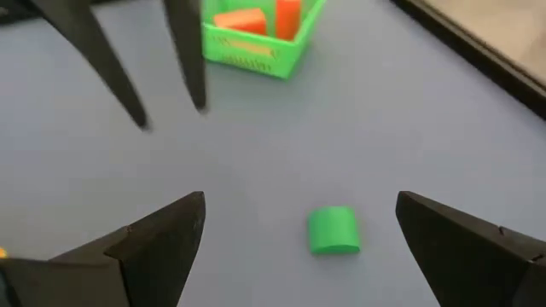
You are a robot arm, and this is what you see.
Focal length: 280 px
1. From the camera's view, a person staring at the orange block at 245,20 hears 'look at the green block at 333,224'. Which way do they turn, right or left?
Right.
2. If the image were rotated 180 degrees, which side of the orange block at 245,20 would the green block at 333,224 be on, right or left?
Left.
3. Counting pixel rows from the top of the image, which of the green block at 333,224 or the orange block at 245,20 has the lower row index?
The orange block.
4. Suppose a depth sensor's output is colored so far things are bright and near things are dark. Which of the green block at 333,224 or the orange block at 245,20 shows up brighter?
The orange block.
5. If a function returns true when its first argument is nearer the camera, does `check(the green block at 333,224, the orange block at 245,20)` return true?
Yes.
